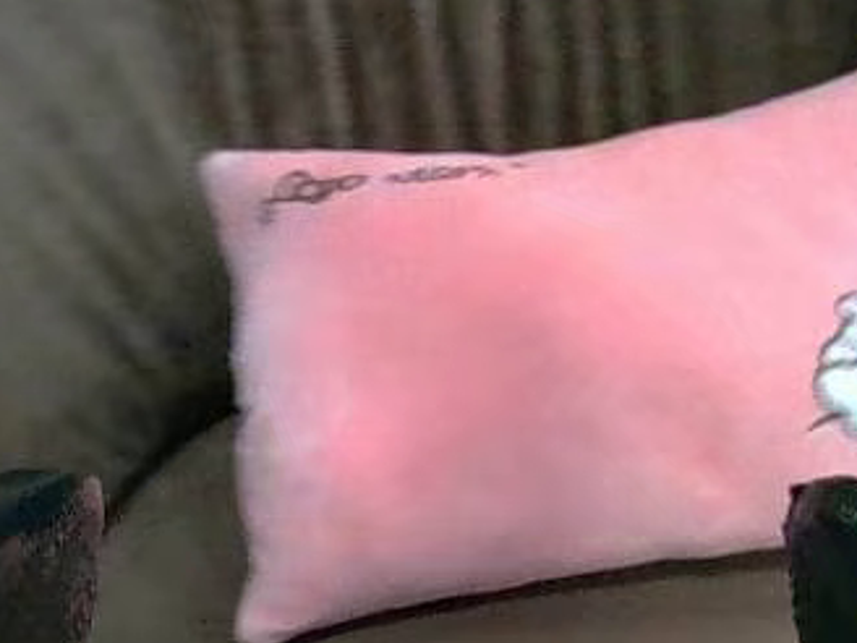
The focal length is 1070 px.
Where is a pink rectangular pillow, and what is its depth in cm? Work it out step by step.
Pixel: (563, 356)
Edge pixels: (577, 146), (638, 563)
Size in pixels = sqrt((638 - 577)**2 + (563 - 146)**2) = 421 px
True size ~ 20.7 cm
Distance from the camera = focal length * true size / size in pixels = 1070 * 20.7 / 421 = 52.6 cm
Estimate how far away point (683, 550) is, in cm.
50.7
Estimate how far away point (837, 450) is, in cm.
49.5
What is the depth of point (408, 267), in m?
0.506
